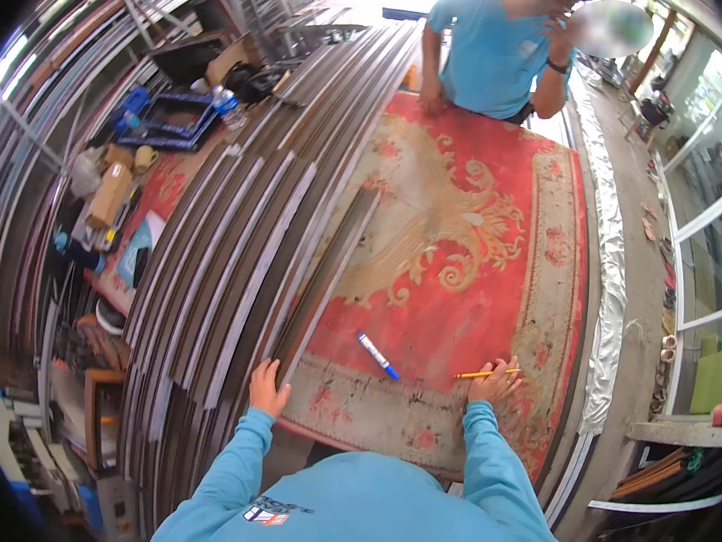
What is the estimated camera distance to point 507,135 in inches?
32.72

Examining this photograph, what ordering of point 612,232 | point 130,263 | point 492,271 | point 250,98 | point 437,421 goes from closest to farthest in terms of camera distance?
point 437,421
point 492,271
point 130,263
point 250,98
point 612,232

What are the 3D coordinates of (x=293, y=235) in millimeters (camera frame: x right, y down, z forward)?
(-172, -88, 688)

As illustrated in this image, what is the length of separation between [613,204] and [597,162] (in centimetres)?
47.3

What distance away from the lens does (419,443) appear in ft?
1.896

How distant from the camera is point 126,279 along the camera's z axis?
777 millimetres

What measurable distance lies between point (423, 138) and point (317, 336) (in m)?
0.718

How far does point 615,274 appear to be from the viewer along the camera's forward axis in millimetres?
1272

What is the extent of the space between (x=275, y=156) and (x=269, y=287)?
0.365m

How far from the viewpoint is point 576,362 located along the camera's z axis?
3.782 feet

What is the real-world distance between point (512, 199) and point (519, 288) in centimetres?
29.2

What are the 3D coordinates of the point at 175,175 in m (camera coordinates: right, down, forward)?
(-0.771, -0.382, 0.904)

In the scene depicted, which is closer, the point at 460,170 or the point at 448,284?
the point at 448,284

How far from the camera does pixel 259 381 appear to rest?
0.560 m

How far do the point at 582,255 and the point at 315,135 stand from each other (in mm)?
935

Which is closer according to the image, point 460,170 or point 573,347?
point 573,347

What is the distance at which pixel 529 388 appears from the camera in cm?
57.7

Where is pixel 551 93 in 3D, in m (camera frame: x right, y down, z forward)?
(0.500, -0.463, 0.484)

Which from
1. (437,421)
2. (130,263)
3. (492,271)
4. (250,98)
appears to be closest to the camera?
(437,421)

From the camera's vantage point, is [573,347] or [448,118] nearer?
[573,347]

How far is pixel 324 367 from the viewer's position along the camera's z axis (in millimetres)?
662

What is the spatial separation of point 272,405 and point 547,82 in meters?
1.013

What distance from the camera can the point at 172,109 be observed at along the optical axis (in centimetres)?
95.1
